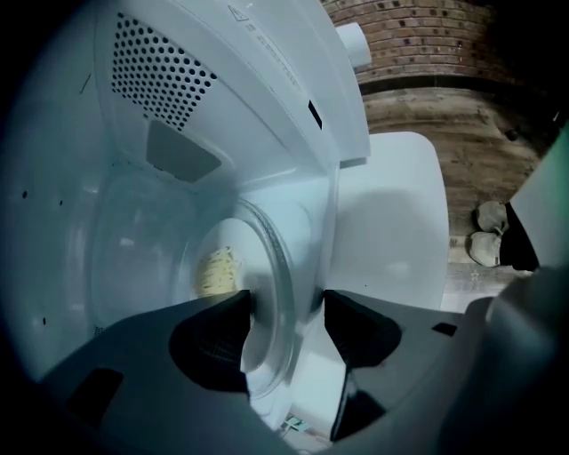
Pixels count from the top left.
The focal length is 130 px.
Between point (355,307) and point (391,248), the one closer to the camera is point (355,307).
The estimated depth of point (271,269) from the camera is 10.9cm.
In camera coordinates, point (274,271) has a depth of 10.9cm.
